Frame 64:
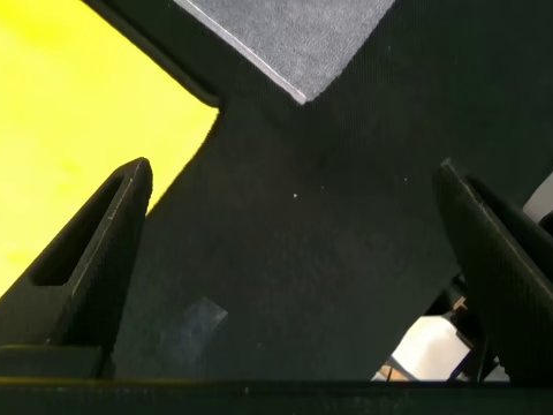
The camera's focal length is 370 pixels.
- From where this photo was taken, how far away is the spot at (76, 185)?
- 25.9 centimeters
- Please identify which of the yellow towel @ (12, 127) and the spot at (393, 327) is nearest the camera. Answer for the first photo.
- The yellow towel @ (12, 127)
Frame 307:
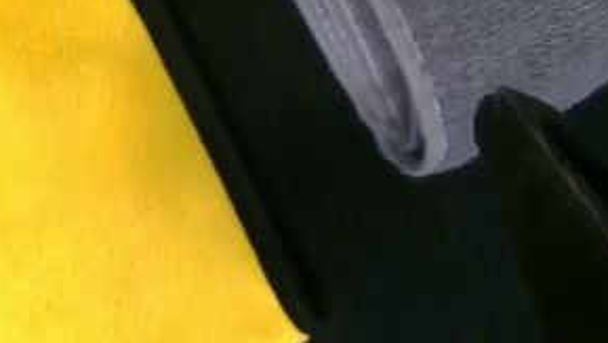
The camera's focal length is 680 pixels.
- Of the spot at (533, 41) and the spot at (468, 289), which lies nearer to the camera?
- The spot at (533, 41)
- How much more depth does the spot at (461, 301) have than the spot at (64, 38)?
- 4.0 centimeters
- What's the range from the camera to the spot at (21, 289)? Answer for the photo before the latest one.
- 7.3 centimeters
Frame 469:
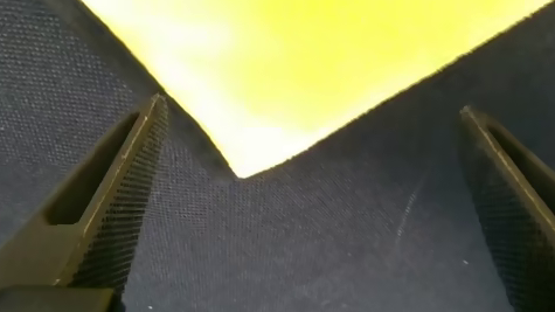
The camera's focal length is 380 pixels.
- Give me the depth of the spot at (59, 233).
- 7.3 centimeters
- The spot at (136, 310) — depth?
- 20.8 centimeters
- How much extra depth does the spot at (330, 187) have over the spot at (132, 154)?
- 6.4 centimeters
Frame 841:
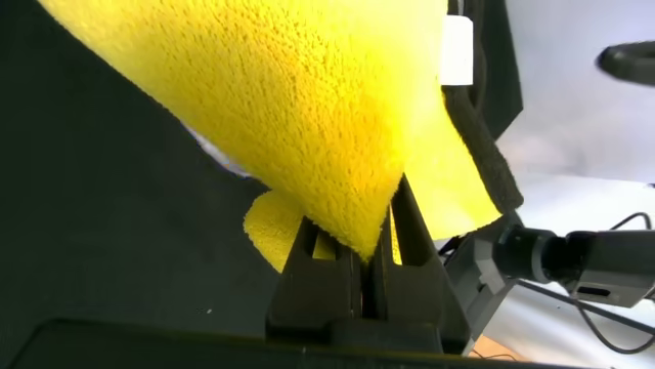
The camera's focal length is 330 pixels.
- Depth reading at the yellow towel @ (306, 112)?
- 8.8 centimeters
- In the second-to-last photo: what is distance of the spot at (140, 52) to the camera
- 12.7 centimeters
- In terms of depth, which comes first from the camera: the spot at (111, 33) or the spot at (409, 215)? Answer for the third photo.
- The spot at (111, 33)
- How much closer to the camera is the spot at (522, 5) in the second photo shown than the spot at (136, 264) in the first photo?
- 9.2 centimeters
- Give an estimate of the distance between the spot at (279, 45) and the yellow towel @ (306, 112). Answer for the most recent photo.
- 1.8 centimeters
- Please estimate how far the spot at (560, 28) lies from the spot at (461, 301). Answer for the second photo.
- 8.8 centimeters
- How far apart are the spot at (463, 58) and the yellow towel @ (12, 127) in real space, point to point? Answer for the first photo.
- 31.3 centimeters
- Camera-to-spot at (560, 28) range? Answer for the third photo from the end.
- 18.7 centimeters
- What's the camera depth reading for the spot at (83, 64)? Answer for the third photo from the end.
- 18.9 centimeters
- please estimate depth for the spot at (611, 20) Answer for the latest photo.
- 45.7 centimeters
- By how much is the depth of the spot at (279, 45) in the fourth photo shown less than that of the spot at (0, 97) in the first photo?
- 15.9 centimeters
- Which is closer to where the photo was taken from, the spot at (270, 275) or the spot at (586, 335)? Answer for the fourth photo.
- The spot at (270, 275)
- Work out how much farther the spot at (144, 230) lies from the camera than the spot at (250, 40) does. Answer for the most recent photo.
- 18.9 centimeters
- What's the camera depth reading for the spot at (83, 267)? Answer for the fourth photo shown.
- 24.9 centimeters
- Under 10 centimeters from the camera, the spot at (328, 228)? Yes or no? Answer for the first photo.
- No
